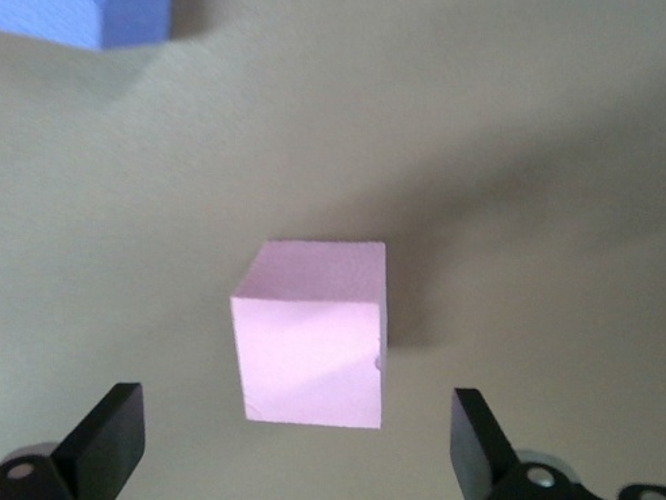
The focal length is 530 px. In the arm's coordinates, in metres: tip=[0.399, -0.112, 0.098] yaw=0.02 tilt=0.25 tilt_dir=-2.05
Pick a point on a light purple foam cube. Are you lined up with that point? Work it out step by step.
Light purple foam cube: pixel (310, 299)
Spot straight below the gripper: (320, 334)
Gap right in the image ≈ -0.004 m
Gap up in the image ≈ 0.014 m
Image right, in the arm's axes = (cos(yaw), sin(yaw)) = (cos(0.02), sin(0.02)) = (1.000, 0.020)
Image up, in the arm's axes = (-sin(yaw), cos(yaw)) = (-0.020, 1.000)
Move = gap right · image right + gap up · image up = -0.004 · (1.000, 0.020) + 0.014 · (-0.020, 1.000) = (-0.004, 0.014) m
Goal = tip + move = (0.399, -0.112) + (-0.004, 0.014) = (0.395, -0.098) m
Length of the move = √((-0.004)² + 0.014²) = 0.015 m
Lined up (within 0.02 m)? 0.015 < 0.02, so yes
